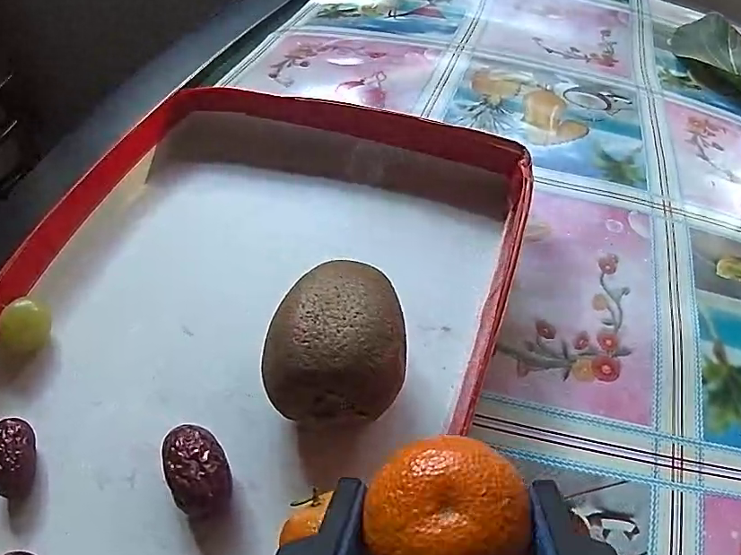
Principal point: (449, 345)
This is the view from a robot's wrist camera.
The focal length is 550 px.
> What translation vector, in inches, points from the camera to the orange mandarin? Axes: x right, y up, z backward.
(0.0, -1.2, -4.0)
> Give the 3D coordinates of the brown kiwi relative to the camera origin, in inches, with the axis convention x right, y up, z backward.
(-1.3, 0.1, -6.3)
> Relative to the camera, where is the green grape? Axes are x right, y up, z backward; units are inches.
(-6.9, 0.4, -7.0)
